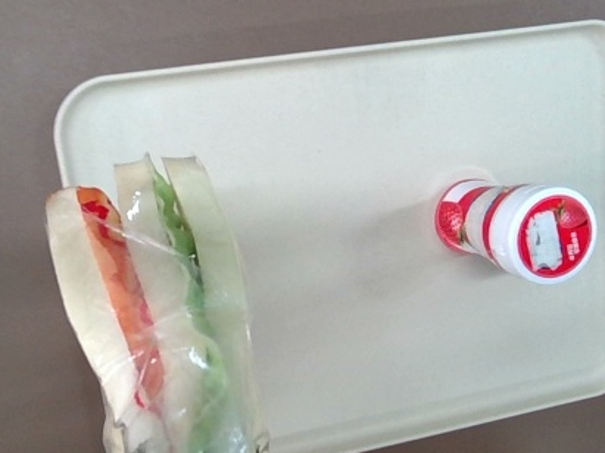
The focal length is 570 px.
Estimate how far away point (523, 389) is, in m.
0.415
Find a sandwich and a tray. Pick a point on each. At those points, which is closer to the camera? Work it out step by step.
Sandwich: at (164, 315), depth ≈ 15.2 cm
Tray: at (370, 138), depth ≈ 36.2 cm
Comparison: 15.2 < 36.2
Closer: sandwich
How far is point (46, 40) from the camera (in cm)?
32.2
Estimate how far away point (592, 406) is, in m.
0.428
